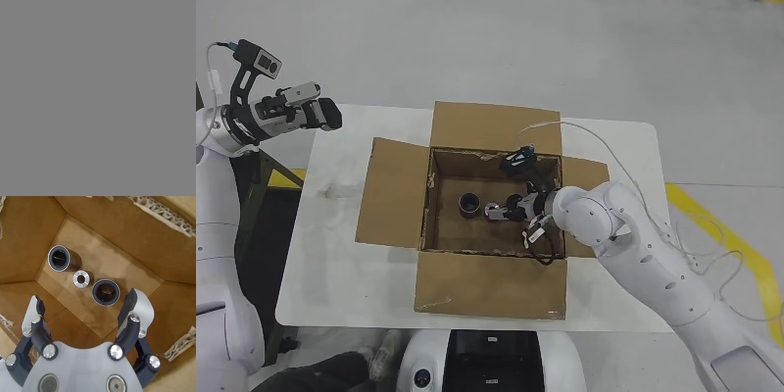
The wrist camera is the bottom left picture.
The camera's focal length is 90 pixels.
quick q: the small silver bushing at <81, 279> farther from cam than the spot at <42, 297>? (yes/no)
No

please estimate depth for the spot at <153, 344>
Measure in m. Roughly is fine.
About 0.12 metres

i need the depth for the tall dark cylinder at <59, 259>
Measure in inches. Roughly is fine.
About 7 inches

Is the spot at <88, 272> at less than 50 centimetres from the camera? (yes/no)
Yes

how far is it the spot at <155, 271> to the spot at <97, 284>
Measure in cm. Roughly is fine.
About 12 centimetres

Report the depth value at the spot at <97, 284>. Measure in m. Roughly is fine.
About 0.16 metres

